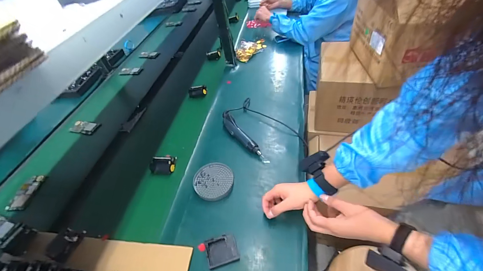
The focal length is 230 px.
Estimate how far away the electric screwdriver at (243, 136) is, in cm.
77.1
